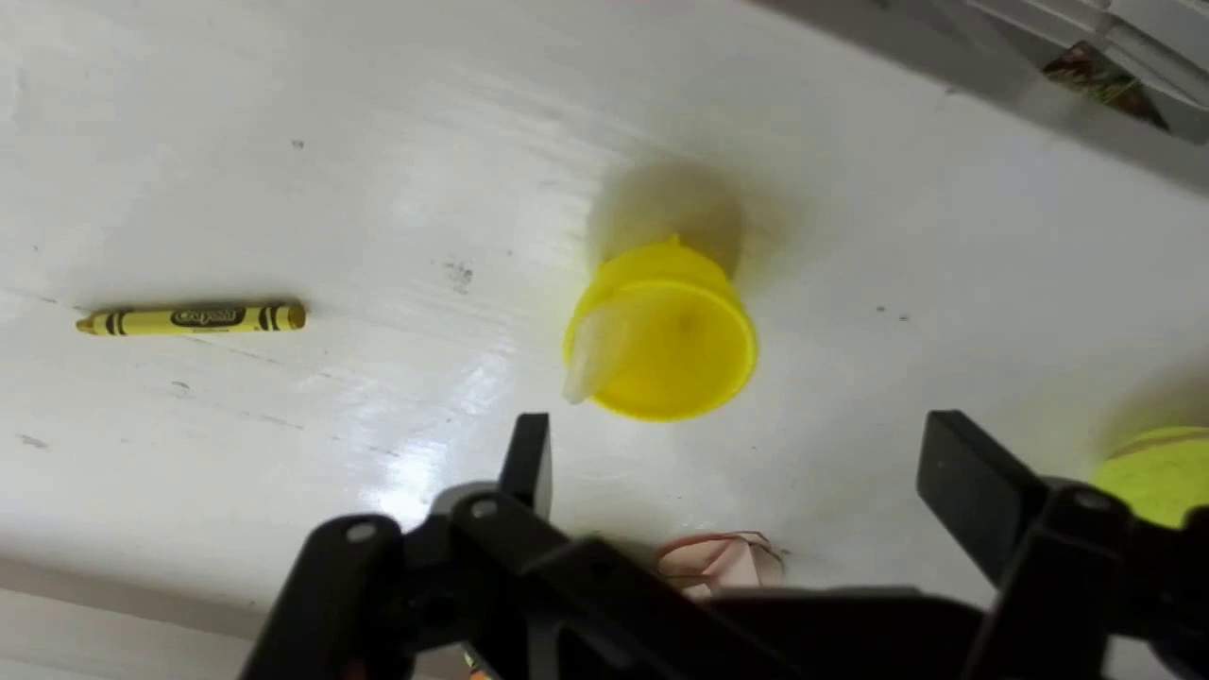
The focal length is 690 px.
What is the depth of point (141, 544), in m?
0.371
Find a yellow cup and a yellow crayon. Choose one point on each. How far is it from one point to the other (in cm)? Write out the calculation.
Yellow cup: pixel (689, 368), depth: about 23.0 cm
Yellow crayon: pixel (202, 319), depth: about 25.0 cm
Gap in the image plane: about 17.4 cm
Depth gap = 25.0 - 23.0 = 2.0 cm
Straight-line distance = sqrt(gap in the image plane^2 + depth gap^2) = sqrt(17.4^2 + 2.0^2) = 17.5 cm
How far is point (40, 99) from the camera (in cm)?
20.5
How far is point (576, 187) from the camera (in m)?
0.213
